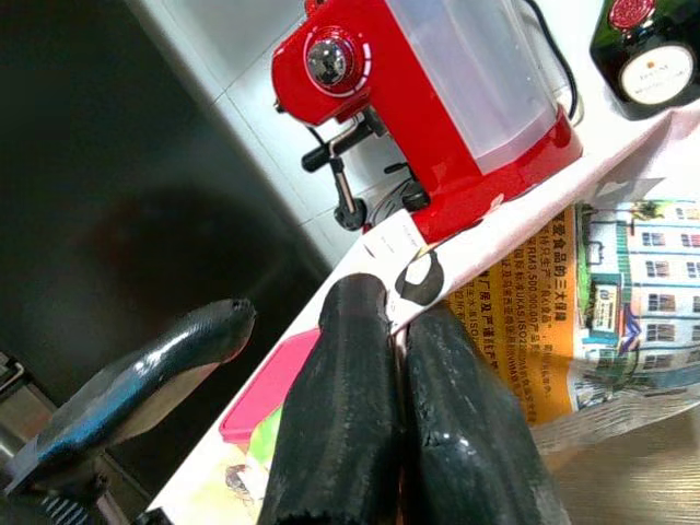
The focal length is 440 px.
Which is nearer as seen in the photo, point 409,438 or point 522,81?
point 409,438

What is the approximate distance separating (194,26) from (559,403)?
0.844m

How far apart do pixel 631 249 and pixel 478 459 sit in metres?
0.084

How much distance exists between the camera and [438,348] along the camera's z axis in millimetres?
67

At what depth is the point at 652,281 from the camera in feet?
0.352

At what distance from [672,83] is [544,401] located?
0.441 metres

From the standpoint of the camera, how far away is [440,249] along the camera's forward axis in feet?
0.272

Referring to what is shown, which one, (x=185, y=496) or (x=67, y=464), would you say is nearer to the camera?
(x=67, y=464)

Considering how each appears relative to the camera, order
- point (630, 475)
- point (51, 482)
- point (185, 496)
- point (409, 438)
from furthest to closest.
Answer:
1. point (185, 496)
2. point (630, 475)
3. point (51, 482)
4. point (409, 438)

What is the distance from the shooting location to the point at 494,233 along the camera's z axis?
0.082 m

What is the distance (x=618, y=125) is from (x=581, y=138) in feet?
0.126

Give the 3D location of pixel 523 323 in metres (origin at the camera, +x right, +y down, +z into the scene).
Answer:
(0.045, 0.017, 0.114)

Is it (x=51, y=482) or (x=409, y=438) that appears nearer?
(x=409, y=438)

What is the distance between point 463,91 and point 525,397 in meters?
0.362

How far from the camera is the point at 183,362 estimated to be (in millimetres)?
122

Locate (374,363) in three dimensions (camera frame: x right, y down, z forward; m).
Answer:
(0.004, 0.016, 0.065)

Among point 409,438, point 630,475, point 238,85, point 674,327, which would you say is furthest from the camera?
point 238,85

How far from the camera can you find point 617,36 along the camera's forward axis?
419 mm

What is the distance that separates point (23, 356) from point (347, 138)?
0.445 m

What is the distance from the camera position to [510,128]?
1.373 feet

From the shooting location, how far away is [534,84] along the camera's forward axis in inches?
16.79

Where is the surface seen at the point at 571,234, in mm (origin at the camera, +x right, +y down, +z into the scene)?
(57, -6, 111)

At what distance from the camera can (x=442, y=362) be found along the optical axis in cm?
6.5
